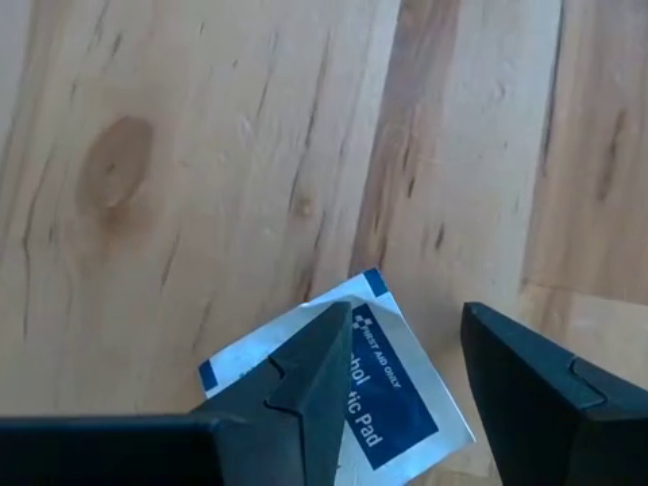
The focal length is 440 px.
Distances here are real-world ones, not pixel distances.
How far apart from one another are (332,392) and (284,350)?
1.2cm

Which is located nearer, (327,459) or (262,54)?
(327,459)

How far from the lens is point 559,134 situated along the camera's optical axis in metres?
0.11

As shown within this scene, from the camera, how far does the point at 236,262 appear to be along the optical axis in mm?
117

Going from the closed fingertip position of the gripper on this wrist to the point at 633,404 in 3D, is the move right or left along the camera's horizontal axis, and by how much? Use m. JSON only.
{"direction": "right", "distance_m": 0.019}

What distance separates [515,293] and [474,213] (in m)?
0.02

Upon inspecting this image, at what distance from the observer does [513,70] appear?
0.12m

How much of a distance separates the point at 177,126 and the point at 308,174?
0.123ft

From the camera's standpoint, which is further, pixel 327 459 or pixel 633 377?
pixel 633 377

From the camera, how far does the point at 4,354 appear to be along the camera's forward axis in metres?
0.12

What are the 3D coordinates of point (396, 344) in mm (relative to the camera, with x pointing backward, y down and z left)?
(-111, 26, -19)

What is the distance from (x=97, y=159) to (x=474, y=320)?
0.10 meters

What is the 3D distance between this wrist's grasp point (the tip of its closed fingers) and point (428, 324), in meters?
0.007

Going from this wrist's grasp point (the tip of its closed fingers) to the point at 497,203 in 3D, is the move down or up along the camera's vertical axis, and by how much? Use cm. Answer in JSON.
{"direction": "up", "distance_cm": 3.0}

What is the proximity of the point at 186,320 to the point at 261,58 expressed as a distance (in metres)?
0.07

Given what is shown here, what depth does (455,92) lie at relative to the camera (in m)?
0.12

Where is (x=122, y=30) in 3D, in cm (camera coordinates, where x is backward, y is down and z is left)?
(-12.5, -5.8, 5.4)

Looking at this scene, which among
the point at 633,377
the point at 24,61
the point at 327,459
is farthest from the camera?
the point at 24,61

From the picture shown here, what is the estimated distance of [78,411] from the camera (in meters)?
0.12

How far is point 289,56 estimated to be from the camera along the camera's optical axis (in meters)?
0.12

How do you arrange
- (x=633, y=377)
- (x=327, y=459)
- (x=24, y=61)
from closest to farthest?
(x=327, y=459) → (x=633, y=377) → (x=24, y=61)

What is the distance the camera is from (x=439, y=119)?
0.380 feet

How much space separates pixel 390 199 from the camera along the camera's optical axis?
11.5cm

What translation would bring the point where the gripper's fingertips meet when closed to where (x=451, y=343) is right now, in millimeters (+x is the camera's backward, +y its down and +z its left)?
(-3, 7, -11)

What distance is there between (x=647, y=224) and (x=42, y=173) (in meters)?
0.16

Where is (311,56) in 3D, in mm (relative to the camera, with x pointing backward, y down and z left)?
(-120, -51, 3)
